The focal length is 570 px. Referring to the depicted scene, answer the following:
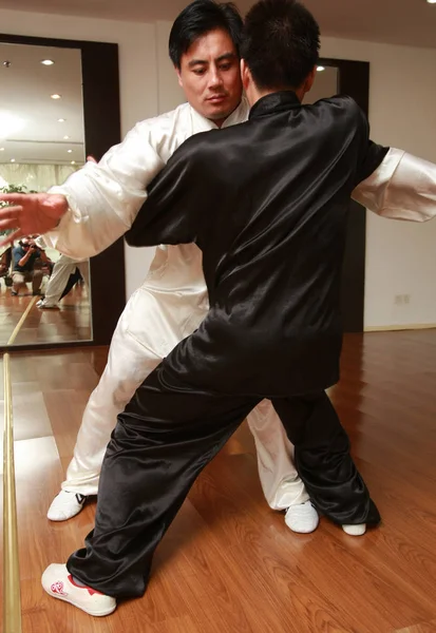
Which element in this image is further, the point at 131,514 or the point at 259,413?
the point at 259,413

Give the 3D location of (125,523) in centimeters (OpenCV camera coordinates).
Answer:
(-23, 51, 139)

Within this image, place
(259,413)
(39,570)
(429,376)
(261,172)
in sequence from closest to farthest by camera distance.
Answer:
(261,172) < (39,570) < (259,413) < (429,376)

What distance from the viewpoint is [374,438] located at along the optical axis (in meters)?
2.52

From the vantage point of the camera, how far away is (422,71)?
556 cm

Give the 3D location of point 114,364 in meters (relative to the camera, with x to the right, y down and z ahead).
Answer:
(-0.30, 0.14, 1.65)

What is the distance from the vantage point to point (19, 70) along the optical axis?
4.52 m

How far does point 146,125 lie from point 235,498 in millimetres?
1244

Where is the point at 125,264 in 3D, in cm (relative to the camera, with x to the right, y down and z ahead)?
(-80, -45, 492)

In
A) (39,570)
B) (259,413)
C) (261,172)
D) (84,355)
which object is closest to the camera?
(261,172)

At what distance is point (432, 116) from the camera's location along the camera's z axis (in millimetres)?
5629

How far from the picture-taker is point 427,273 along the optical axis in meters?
5.76

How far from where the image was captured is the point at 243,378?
4.34 ft

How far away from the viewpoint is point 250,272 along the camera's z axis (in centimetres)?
127

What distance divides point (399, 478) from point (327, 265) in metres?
1.15

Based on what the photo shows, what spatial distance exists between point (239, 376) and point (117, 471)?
1.32ft

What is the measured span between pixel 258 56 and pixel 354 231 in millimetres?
4385

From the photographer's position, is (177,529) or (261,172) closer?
(261,172)

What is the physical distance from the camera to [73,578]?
1.40 meters

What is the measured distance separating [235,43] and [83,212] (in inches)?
25.8

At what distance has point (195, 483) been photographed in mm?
2082

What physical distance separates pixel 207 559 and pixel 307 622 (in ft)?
1.18
